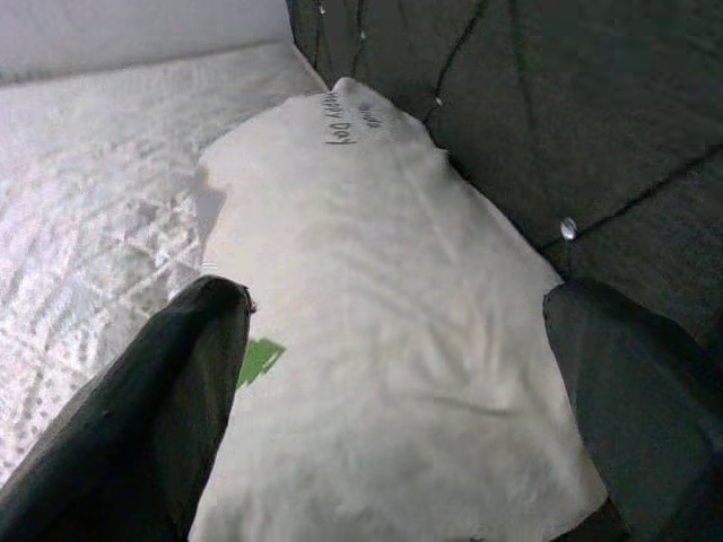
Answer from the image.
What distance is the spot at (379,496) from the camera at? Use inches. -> 12.1 in
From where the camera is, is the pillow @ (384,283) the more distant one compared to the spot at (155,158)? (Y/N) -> N
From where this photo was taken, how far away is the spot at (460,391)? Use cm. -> 30.6 cm
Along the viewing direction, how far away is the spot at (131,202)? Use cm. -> 75.1 cm
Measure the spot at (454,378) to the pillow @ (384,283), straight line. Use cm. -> 8.9 cm
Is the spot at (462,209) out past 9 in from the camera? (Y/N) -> Y
